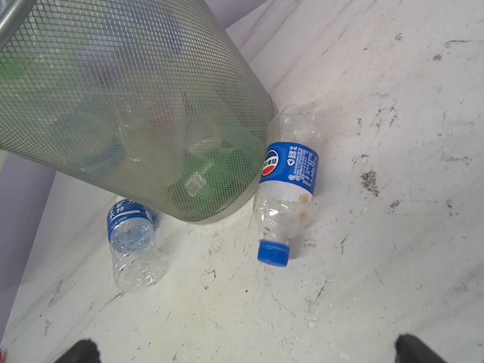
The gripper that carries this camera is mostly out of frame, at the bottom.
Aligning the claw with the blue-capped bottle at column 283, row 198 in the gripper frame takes 4.2 centimeters right and 6.6 centimeters down.
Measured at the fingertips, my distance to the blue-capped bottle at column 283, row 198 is 21.0 centimeters.
